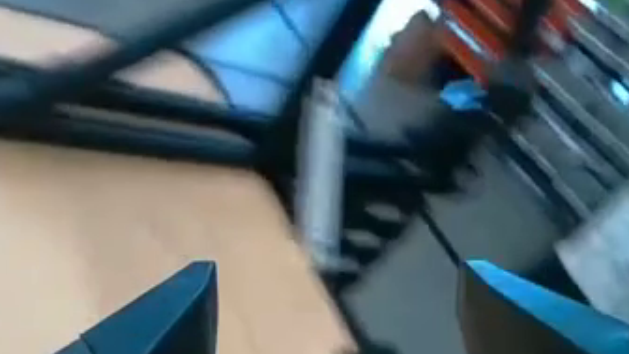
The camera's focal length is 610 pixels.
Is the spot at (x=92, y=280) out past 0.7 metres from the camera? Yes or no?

no

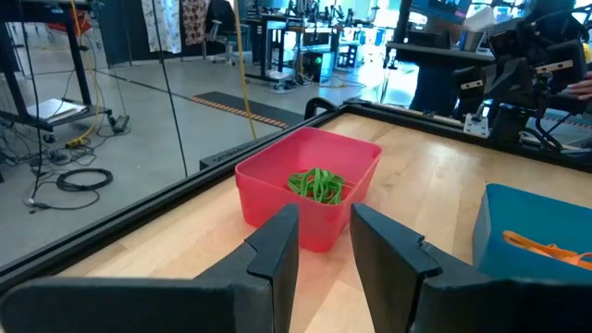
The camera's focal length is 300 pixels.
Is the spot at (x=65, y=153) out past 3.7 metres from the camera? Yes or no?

no

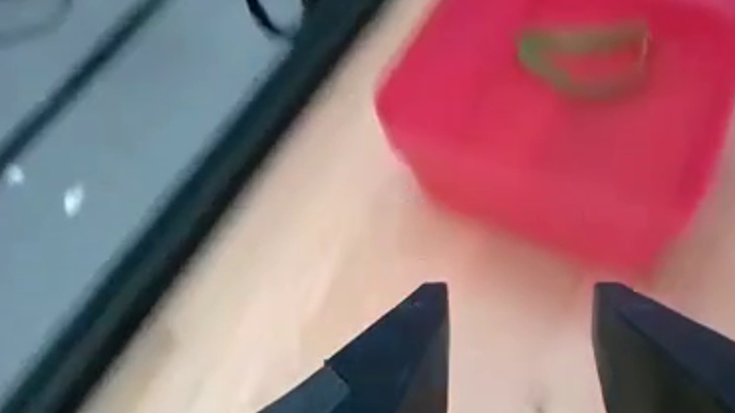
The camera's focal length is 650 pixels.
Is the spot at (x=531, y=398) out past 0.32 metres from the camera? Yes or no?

no

